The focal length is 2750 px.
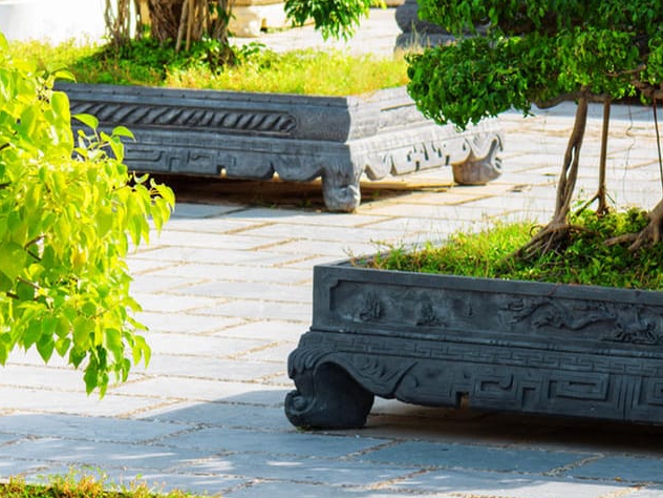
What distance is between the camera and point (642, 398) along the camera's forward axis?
7646mm

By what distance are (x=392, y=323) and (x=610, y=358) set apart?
25.3 inches

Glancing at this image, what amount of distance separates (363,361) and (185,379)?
0.93m

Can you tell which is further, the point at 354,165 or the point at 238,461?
the point at 354,165

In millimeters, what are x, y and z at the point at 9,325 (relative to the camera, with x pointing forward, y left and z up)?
(4739, 555, -132)

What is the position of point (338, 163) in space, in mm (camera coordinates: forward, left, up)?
(12221, -29, 378)

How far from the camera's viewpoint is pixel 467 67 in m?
8.00

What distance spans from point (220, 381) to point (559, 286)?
4.47ft

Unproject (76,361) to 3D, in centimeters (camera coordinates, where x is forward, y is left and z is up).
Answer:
(483, 45, -20)

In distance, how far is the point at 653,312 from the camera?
7.68 m

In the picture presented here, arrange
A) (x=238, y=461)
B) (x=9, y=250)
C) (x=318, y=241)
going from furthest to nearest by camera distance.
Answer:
1. (x=318, y=241)
2. (x=238, y=461)
3. (x=9, y=250)

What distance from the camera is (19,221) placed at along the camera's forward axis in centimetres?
462

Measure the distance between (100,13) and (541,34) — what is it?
9.07 meters

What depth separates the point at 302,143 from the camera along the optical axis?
12286 mm

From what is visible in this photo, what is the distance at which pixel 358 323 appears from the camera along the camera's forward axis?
7.96 m

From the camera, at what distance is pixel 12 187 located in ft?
15.3

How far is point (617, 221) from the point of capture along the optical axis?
27.6 ft

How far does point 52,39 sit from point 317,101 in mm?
4424

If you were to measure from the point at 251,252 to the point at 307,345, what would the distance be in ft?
10.7

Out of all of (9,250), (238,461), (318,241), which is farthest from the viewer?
(318,241)

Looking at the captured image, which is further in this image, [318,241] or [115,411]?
[318,241]

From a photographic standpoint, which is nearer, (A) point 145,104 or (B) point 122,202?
(B) point 122,202

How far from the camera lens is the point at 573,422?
8.14 metres
